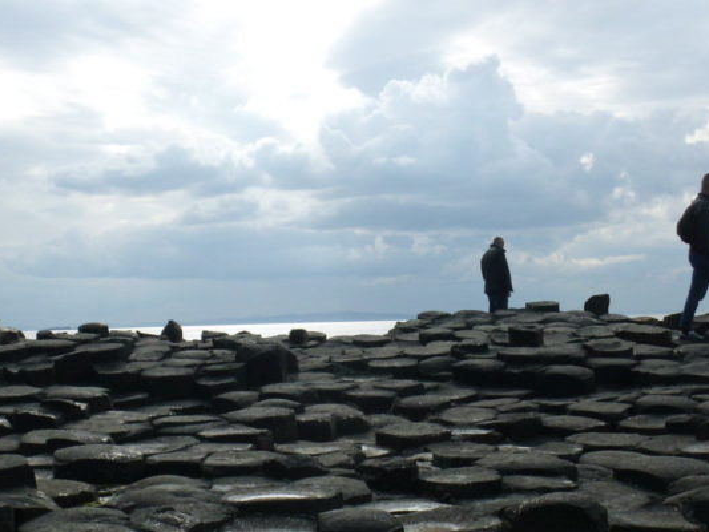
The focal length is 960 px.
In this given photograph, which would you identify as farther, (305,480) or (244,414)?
(244,414)

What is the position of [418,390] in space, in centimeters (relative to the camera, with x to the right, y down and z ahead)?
(72, 141, 1083)

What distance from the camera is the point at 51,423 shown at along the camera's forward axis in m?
9.16

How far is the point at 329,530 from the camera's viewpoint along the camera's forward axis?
536 centimetres

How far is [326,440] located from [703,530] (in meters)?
3.64

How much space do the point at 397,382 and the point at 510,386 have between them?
128 cm

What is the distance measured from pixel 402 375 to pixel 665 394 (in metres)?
3.12

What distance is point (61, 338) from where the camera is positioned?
44.6 feet

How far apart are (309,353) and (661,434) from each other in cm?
624

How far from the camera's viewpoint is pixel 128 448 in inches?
304

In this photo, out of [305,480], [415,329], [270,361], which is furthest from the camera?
[415,329]

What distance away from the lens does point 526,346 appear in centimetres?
1189

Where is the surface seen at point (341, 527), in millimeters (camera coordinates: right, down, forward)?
(-73, 1484, 5337)

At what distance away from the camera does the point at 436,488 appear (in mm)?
6673

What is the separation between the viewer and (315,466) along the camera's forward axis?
718 cm

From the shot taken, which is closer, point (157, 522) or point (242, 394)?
point (157, 522)

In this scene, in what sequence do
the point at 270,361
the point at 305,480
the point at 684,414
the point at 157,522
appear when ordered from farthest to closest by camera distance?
1. the point at 270,361
2. the point at 684,414
3. the point at 305,480
4. the point at 157,522

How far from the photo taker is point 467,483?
6617 millimetres

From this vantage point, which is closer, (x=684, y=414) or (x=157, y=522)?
(x=157, y=522)

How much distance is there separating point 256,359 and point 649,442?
184 inches

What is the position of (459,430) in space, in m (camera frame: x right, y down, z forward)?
(0.95, 1.51, 8.75)

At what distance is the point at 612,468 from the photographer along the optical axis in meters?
7.37

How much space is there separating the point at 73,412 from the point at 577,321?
7.99 meters
